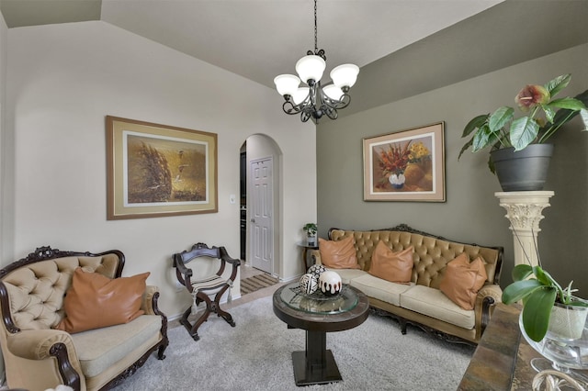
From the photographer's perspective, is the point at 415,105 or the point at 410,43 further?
the point at 415,105

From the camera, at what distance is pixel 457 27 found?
2.38 metres

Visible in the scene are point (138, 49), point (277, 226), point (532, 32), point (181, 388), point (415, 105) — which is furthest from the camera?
point (277, 226)

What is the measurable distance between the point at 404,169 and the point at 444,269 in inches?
54.1

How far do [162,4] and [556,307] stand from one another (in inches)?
131

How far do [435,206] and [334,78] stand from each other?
2.17 m

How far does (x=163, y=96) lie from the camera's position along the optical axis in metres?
2.86

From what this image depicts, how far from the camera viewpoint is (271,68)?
3.28 metres

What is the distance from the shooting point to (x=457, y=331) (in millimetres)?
2188

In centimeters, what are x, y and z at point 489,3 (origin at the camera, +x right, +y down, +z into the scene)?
(171, -169, 211)

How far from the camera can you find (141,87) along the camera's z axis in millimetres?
2695

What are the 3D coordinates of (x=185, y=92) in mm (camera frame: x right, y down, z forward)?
(-1370, -1300, 3020)

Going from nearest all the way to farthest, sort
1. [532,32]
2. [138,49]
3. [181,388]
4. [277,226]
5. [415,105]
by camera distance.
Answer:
[181,388] < [532,32] < [138,49] < [415,105] < [277,226]

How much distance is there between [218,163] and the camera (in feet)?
10.9

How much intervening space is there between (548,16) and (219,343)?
422 centimetres

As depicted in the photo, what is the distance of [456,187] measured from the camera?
2930 mm

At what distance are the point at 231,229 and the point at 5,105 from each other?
7.99ft

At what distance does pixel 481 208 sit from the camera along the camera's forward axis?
2.73 m

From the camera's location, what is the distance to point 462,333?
85.2 inches

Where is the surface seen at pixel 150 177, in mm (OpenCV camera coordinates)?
(-1632, -203, 2725)

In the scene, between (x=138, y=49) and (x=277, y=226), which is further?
(x=277, y=226)

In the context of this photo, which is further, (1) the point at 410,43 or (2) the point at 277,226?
(2) the point at 277,226

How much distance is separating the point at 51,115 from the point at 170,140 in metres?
1.00
